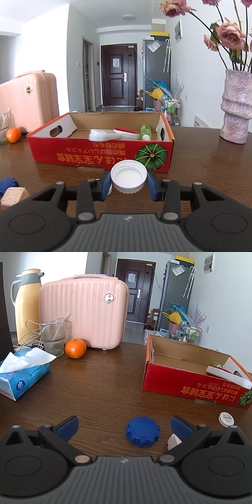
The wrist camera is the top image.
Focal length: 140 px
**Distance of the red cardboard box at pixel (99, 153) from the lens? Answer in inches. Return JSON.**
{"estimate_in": 10.6}

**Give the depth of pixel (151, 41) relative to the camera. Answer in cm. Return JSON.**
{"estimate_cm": 256.0}

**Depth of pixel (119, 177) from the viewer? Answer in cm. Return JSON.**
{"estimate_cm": 12.7}

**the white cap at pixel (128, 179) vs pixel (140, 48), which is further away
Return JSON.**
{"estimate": "pixel (140, 48)"}

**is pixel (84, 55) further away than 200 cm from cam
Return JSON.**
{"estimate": true}

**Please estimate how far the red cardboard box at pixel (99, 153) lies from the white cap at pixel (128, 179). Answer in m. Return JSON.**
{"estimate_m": 0.152}

